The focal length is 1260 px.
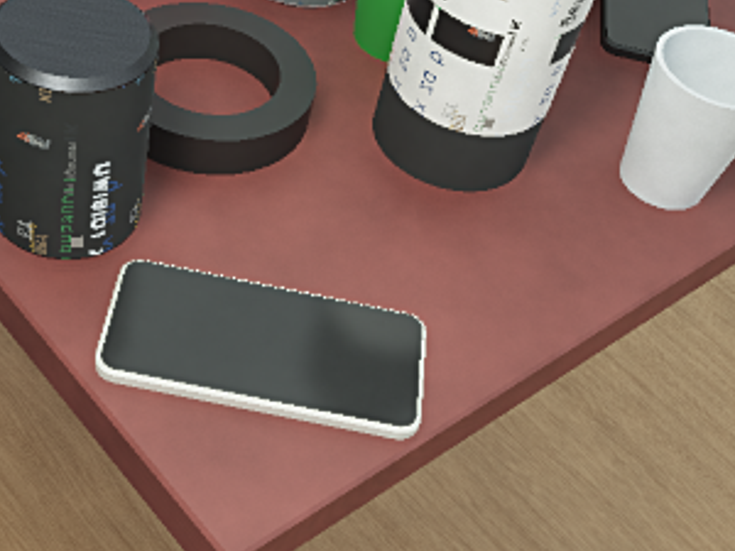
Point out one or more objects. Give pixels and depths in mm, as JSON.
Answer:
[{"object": "phone", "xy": [265, 348], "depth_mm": 567}, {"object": "can", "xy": [67, 118], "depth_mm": 520}]

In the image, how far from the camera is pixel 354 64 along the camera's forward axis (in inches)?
28.92

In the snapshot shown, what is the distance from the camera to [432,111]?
2.122 feet

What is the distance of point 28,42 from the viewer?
519mm

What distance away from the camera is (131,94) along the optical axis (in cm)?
52.8

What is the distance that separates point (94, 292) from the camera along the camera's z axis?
1.899 feet

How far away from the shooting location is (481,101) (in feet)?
2.08

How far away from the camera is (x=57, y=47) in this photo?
1.708 feet
